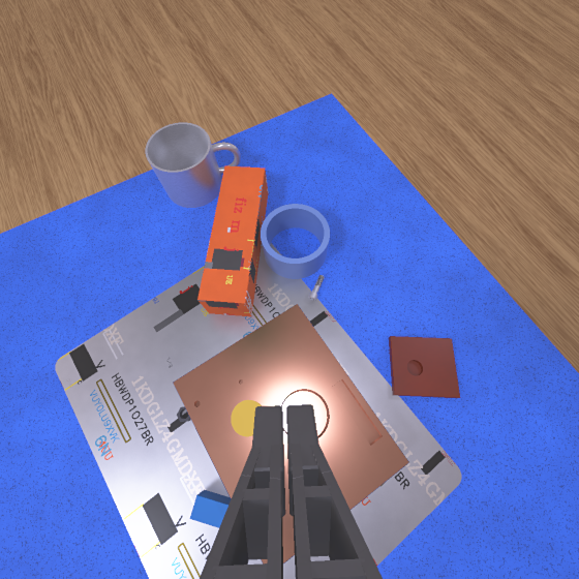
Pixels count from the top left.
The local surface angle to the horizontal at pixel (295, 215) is 90°.
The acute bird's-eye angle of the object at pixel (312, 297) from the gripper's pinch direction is 64°.
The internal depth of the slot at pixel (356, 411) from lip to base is 0.4 inches.
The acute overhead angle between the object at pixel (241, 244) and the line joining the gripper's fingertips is 83°.
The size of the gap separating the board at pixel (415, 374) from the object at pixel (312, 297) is 4.1 inches.
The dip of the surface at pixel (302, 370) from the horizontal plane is 0°.
